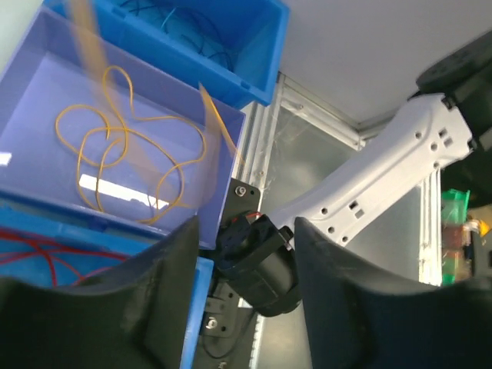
Seen from the wrist camera, the blue bin at (224, 45) is offset from the fingertips by 33 mm to the left.
The axial distance from the jaws to the blue bin at (224, 45) is 370 mm.
